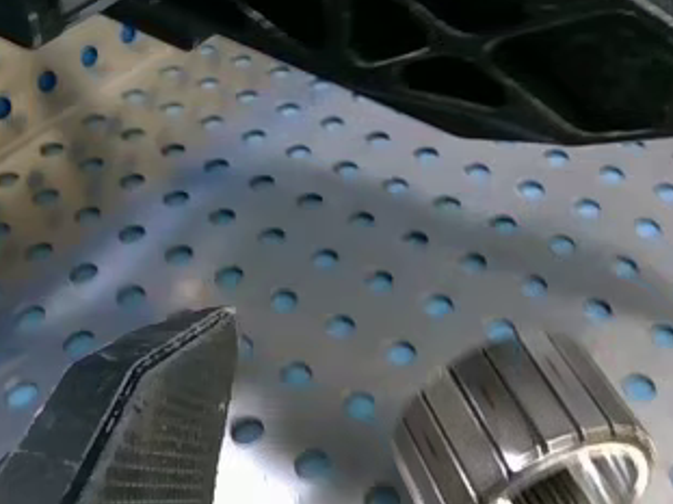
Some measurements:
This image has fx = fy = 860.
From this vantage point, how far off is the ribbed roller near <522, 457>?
4.6 in.
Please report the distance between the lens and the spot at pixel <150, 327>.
3.7 in.
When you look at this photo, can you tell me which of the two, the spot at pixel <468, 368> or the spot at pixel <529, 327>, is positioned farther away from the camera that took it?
The spot at pixel <529, 327>.
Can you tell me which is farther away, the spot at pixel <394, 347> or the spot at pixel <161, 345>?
The spot at pixel <394, 347>.
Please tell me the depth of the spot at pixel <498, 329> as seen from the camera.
7.2 in.
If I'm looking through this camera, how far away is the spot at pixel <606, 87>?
3.5 in.
